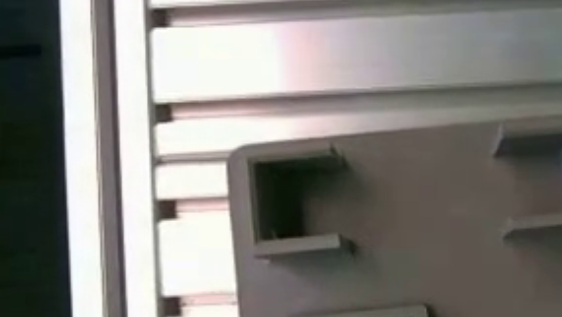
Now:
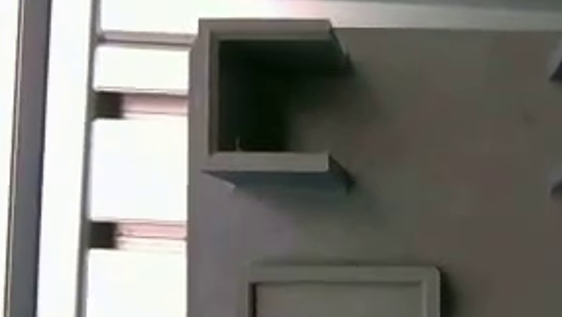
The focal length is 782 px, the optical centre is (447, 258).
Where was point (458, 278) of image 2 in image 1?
[441, 311]
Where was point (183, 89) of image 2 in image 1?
[223, 192]
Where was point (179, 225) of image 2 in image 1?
[230, 293]
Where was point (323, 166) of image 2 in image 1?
[335, 243]
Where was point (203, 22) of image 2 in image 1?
[240, 149]
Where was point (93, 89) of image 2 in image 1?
[156, 200]
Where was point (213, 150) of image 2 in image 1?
[257, 241]
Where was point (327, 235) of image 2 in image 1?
[341, 289]
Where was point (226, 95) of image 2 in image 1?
[261, 199]
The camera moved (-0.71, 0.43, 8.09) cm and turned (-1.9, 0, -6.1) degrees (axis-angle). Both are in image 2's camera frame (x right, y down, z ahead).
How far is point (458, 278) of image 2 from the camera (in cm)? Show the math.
Match in image 1: (441, 311)
Lens distortion: small
With the camera's turn undone = (441, 311) rotated by (1.9, 0, 6.1) degrees = (437, 284)
Shift in x = 437 - 458 = -21 px
Pixels from centre = 437 - 447 = -10 px
Depth = (focal length × move right - pixels from centre × move ahead) / shift = (782 × (-0.71) - (-10) × 8.09) / (-21) = (-555.22 - (-80.9)) / (-21) = -474.32 / (-21) = 22.6 cm
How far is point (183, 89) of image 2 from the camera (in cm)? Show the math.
Match in image 1: (223, 192)
Lens distortion: small
With the camera's turn undone = (223, 192) rotated by (1.9, 0, 6.1) degrees = (232, 142)
Shift in y = 142 - 89 = 53 px
Pixels from centre = 142 - 258 = -116 px
Depth = (focal length × move down - pixels from centre × move ahead) / shift = (782 × 0.43 - (-116) × 8.09) / 53 = (336.26 - (-938.44)) / 53 = 1274.7 / 53 = 24.1 cm
